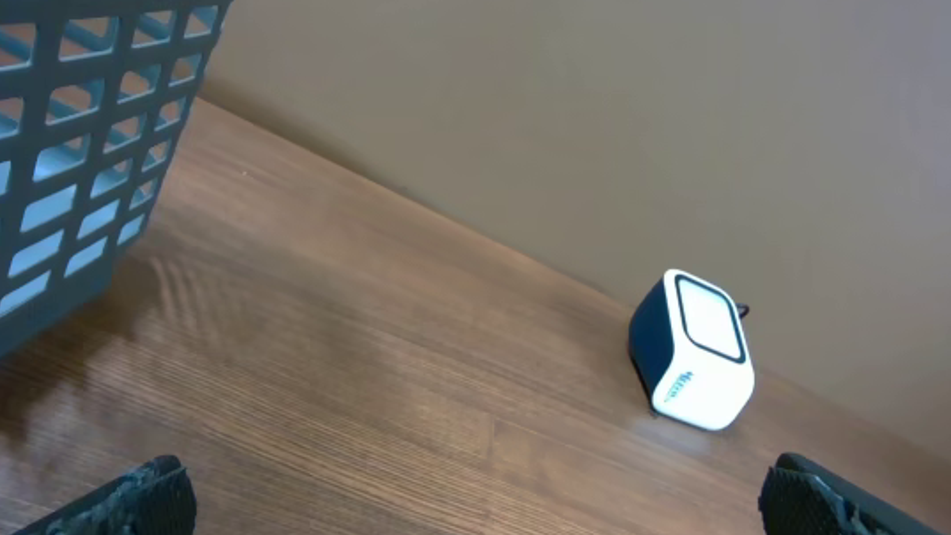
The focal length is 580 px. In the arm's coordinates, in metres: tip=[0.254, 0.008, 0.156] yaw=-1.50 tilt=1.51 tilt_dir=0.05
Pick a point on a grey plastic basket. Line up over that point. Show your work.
Grey plastic basket: at (38, 89)
Spot straight below the gripper: below the image
Gap right in the image ≈ -0.137 m
Gap up in the image ≈ 0.109 m
Image right, in the arm's axes = (cos(yaw), sin(yaw)) = (cos(-1.50), sin(-1.50)) = (0.071, -0.997)
Image up, in the arm's axes = (-sin(yaw), cos(yaw)) = (0.997, 0.071)
Move = gap right * image right + gap up * image up = -0.137 * (0.071, -0.997) + 0.109 * (0.997, 0.071) = (0.099, 0.144) m
New position = tip + move = (0.254, 0.008) + (0.099, 0.144) = (0.353, 0.152) m
Length of the move = sqrt(0.099^2 + 0.144^2) = 0.175 m
Lined up to begin with (within 0.02 m)? 0.175 >= 0.02, so no
